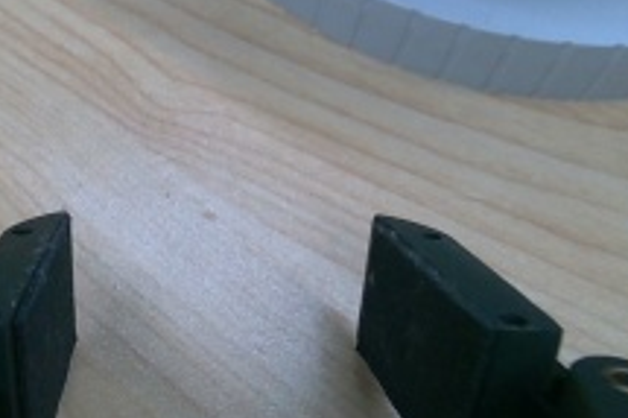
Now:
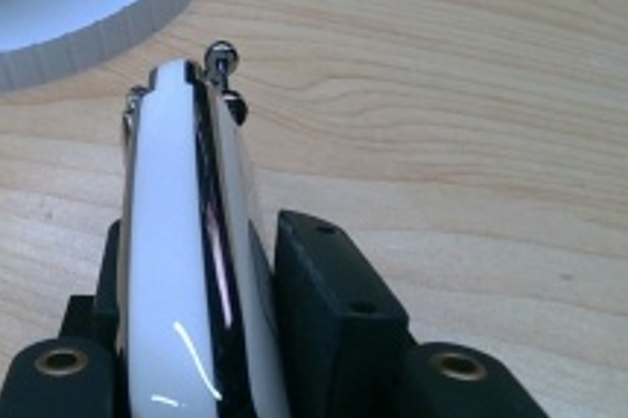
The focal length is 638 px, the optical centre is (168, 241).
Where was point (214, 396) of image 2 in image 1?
out of view
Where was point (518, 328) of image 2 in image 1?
out of view
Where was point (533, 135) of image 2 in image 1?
out of view
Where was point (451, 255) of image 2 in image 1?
out of view
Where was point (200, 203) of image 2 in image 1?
out of view
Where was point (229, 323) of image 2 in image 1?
out of view
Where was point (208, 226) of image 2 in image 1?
out of view
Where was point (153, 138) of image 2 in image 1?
out of view
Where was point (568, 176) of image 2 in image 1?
out of view
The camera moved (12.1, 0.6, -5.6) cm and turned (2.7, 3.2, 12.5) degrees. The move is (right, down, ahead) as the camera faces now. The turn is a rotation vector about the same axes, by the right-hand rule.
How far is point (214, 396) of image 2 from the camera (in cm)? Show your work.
Match in image 1: out of view, so can't triangulate
Depth: about 7.2 cm
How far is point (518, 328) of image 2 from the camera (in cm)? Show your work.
Match in image 1: out of view, so can't triangulate
Depth: about 14.7 cm
